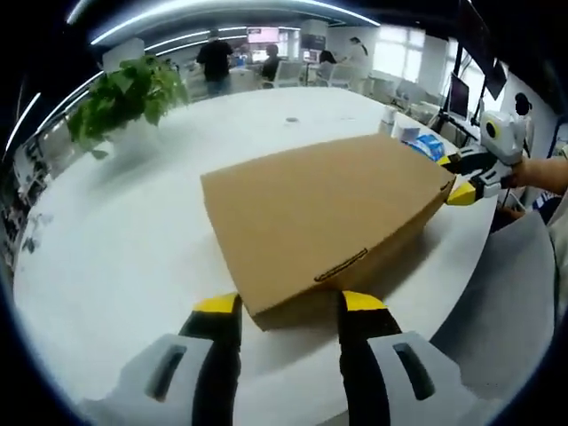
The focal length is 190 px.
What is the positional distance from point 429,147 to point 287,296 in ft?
1.704

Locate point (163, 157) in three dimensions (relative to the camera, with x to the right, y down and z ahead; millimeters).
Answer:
(-329, -140, 391)

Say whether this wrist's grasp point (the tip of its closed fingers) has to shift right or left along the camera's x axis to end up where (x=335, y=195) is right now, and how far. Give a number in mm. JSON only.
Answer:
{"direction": "right", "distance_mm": 37}

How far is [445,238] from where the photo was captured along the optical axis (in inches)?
9.55

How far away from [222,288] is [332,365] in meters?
0.146

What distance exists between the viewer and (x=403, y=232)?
0.130 metres

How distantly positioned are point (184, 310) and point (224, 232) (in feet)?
0.434

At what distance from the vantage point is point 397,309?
0.174m

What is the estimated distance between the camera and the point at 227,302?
93 mm

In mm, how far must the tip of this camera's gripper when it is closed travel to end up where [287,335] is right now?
82

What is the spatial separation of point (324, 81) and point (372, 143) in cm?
331.6

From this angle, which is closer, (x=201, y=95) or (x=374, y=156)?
(x=374, y=156)

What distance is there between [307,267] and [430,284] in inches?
8.49

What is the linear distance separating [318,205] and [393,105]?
16.513 ft

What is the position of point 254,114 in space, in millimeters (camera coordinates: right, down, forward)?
(-125, -330, 573)

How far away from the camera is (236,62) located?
8.196ft

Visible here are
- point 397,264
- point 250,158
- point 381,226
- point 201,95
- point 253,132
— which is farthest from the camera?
point 201,95

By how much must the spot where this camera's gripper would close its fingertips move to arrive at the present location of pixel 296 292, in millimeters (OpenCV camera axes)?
(6, -9, -34)

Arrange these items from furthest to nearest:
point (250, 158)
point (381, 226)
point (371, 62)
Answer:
point (371, 62) > point (250, 158) > point (381, 226)

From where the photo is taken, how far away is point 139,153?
37.6 centimetres

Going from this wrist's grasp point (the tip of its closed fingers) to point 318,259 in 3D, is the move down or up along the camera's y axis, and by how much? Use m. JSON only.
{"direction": "up", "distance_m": 0.024}

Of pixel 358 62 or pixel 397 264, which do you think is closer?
pixel 397 264

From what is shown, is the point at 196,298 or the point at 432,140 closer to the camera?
the point at 196,298

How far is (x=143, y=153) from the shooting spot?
0.384 metres

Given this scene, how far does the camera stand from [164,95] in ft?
1.134

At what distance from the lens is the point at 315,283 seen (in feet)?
0.307

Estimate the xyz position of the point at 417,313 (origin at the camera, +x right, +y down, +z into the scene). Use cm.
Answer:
(15.5, 12.5, 16.6)
